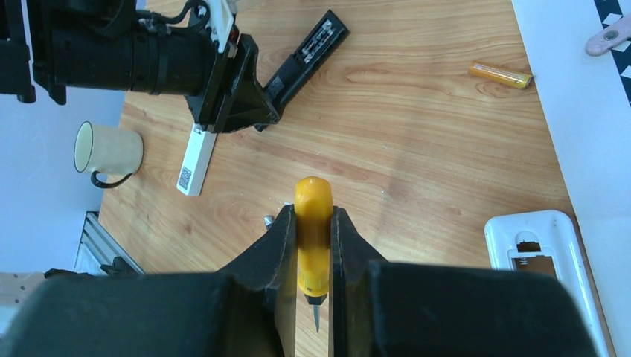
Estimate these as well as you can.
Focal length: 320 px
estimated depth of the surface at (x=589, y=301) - 18 cm
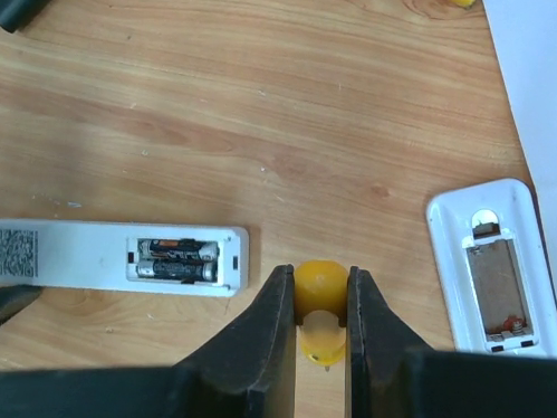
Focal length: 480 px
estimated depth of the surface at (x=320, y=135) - 25 cm
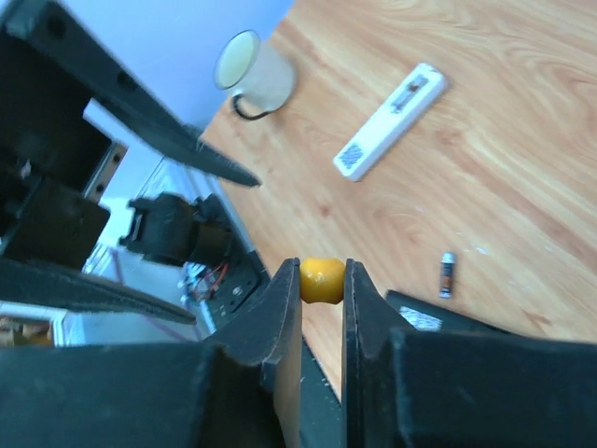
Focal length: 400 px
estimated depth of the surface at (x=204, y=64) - 73 cm
